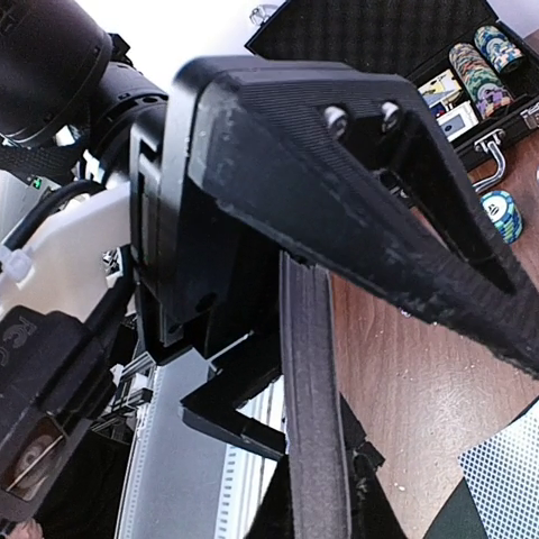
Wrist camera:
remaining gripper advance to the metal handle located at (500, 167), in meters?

Still 0.27 meters.

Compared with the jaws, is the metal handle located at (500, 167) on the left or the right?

Should be right.

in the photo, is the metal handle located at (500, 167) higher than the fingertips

Yes.

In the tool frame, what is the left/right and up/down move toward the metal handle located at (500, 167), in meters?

Go 0.17 meters right and 0.04 meters up.

